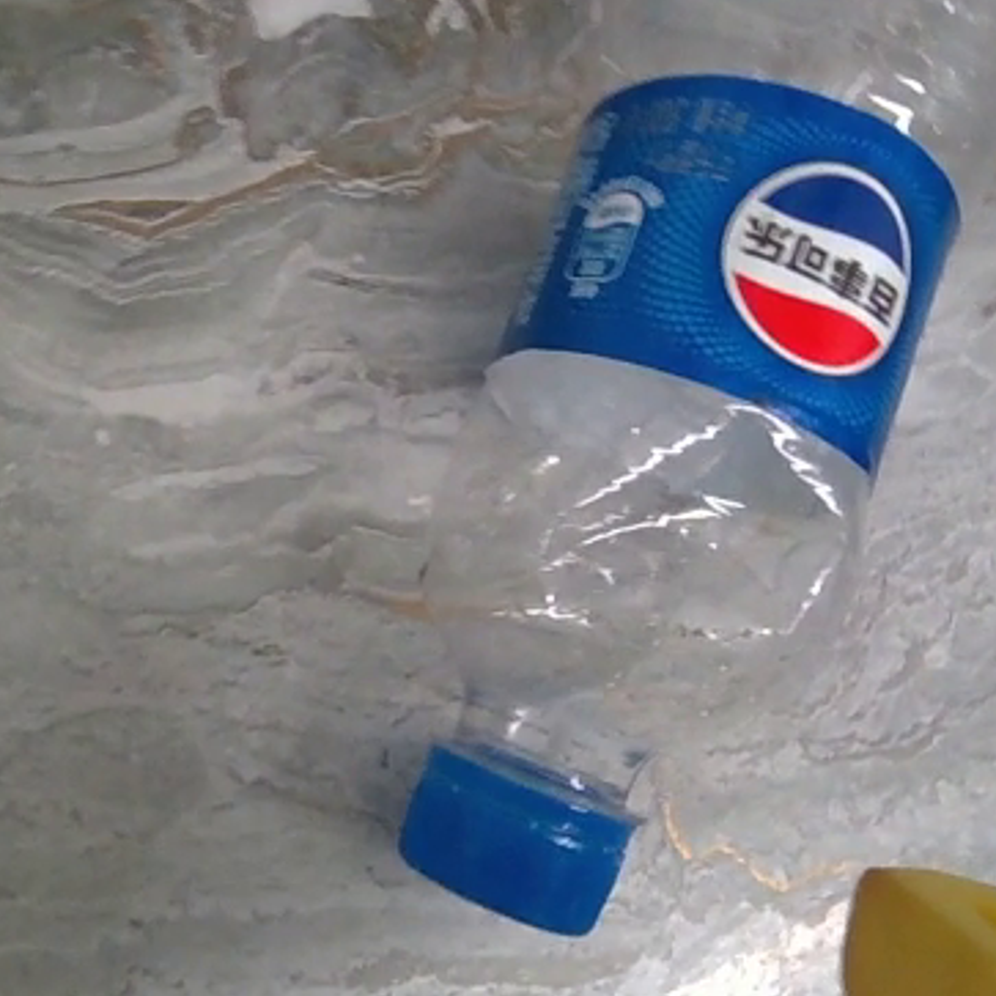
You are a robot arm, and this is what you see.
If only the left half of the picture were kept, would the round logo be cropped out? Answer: yes
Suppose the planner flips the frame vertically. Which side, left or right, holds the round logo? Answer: right
